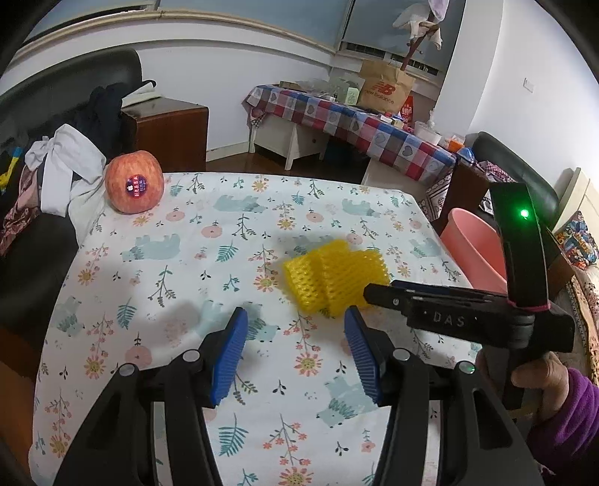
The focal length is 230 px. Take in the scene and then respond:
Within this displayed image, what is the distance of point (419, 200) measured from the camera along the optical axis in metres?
1.045

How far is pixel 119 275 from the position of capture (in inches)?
6.77

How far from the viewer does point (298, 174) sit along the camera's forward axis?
57.61 inches

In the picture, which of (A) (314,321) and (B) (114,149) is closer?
(A) (314,321)

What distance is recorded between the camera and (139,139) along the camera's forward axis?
1.138 ft

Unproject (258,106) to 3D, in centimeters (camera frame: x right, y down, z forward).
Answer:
(-26.0, -98.3, 129.9)

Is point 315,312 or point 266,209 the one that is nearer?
point 315,312

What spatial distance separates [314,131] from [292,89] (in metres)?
0.342

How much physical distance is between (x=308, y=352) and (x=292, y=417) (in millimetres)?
55

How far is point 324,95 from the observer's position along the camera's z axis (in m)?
1.204

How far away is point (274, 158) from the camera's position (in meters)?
1.567

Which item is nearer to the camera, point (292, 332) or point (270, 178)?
point (292, 332)

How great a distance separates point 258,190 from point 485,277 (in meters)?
0.356

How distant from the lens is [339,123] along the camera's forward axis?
1.083 metres

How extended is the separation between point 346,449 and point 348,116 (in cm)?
127.4

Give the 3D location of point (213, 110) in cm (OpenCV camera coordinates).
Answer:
(-51.9, -88.3, 115.5)

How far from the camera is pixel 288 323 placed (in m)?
0.186

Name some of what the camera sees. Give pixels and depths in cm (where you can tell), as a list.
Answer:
- pink bin (476, 254): 26.3 cm
- floral tablecloth (225, 239): 23.6 cm
- checked-cloth table (356, 123): 101.9 cm
- yellow foam fruit net (335, 279)
- dark chair (40, 265)
- sticker (134, 181): 19.7 cm
